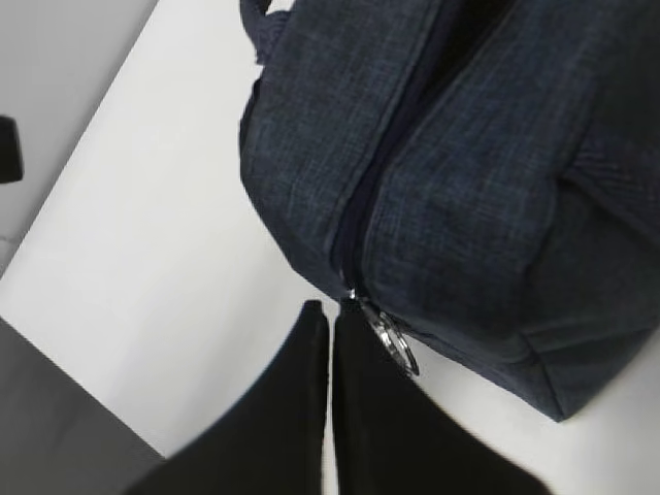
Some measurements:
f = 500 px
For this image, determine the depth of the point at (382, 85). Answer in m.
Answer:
Approx. 0.148 metres
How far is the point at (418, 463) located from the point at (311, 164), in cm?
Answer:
Approx. 10.6 centimetres
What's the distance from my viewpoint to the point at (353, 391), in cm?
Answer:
Approx. 8.0 centimetres
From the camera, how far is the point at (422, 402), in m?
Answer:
Approx. 0.077 metres
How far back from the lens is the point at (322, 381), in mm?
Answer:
Approx. 89 millimetres
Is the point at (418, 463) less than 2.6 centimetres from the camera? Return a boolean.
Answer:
False
